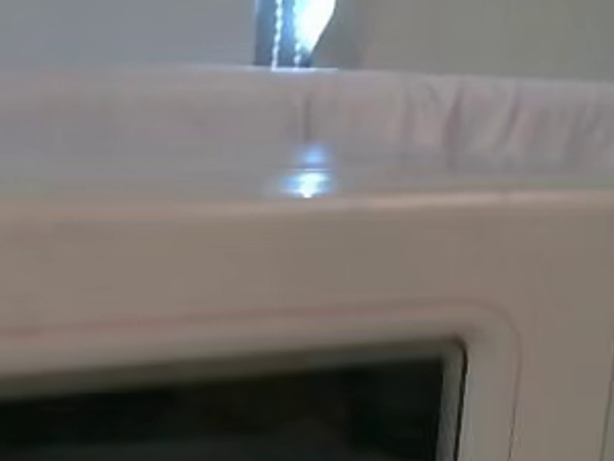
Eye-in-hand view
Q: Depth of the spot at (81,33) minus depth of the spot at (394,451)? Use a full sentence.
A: The extra depth of the spot at (81,33) over the spot at (394,451) is 48.9 cm.
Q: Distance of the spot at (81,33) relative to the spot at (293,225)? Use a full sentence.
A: The distance separating the spot at (293,225) and the spot at (81,33) is roughly 61.0 cm.
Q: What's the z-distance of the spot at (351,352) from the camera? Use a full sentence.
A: From the viewpoint of this photo, the spot at (351,352) is 28.9 cm away.
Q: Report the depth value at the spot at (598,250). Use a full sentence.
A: The estimated depth of the spot at (598,250) from the camera is 33.0 cm.
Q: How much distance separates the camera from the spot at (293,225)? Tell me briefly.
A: The camera depth at the spot at (293,225) is 26.5 cm.
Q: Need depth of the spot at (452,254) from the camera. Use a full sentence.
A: Along the camera's viewing axis, the spot at (452,254) is 29.6 cm out.
